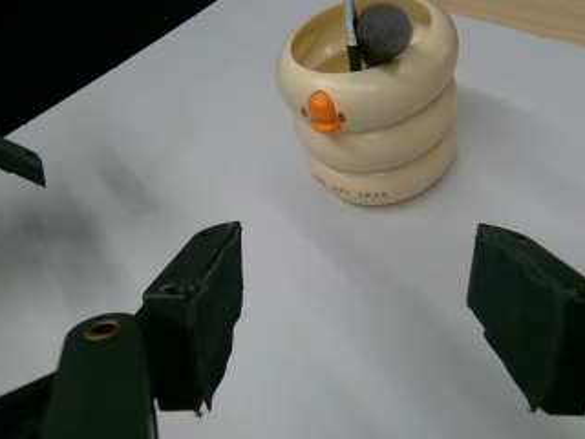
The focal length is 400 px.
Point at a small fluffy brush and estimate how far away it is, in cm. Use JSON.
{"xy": [384, 26], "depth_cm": 16.7}
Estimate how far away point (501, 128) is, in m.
0.280
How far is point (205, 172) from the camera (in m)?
0.337
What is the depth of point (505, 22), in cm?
38.8
